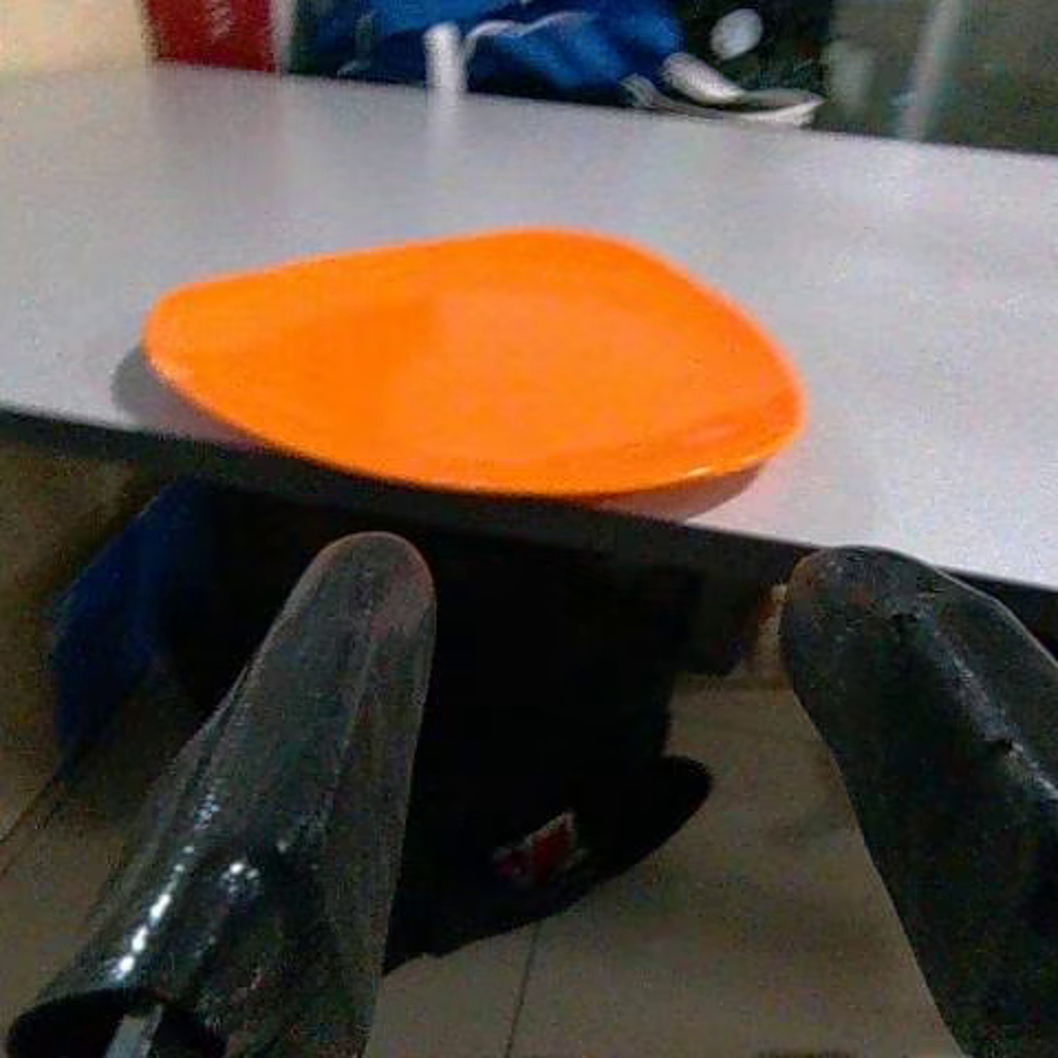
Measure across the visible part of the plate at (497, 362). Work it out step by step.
Physical span ~ 22.0 cm
Edge pixels: (153, 362), (787, 362)
Span in pixels = 787 - 153 = 634 px
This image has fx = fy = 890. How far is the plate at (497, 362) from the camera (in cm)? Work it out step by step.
Depth = focal length * physical span / span in pixels = 890 * 22.0 / 634 = 30.9 cm
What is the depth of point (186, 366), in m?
0.296
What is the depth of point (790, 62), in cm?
108.2
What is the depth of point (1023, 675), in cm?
6.9
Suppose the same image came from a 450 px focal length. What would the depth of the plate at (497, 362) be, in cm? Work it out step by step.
Depth = focal length * physical span / span in pixels = 450 * 22.0 / 634 = 15.6 cm
